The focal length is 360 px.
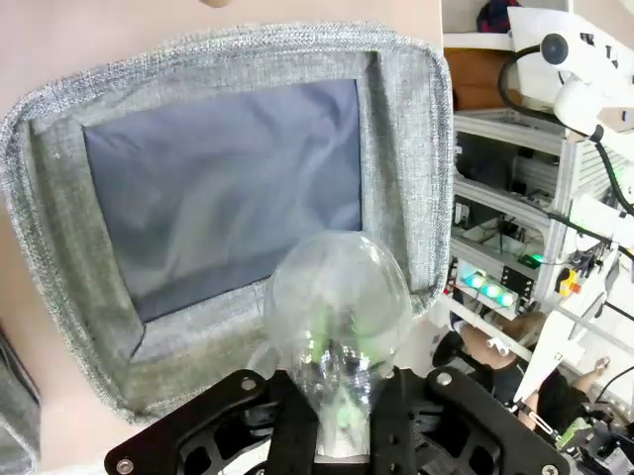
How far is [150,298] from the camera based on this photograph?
0.255 m

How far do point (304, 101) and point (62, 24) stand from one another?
183 millimetres

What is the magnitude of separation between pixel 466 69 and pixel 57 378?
1.631 meters

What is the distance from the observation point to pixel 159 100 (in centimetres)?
20.2

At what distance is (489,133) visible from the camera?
47.89 inches

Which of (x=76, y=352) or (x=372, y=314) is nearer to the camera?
(x=372, y=314)

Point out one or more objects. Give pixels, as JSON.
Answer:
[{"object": "clear plastic bottle", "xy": [337, 308]}]

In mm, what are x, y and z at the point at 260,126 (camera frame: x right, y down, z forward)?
(-42, -81, 239)

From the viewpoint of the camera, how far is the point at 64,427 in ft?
0.835

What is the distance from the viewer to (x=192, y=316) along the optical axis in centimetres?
27.8

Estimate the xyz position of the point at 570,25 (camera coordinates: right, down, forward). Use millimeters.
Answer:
(694, -605, 690)

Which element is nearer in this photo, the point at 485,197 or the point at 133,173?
the point at 133,173

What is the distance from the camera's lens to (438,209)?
28.0 centimetres

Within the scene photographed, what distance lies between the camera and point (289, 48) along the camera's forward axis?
18.3 centimetres

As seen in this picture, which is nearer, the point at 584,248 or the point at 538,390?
the point at 584,248

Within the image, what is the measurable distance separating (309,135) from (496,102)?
4.489 feet

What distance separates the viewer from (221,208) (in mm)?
257

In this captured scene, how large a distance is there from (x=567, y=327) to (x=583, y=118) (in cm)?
112.7
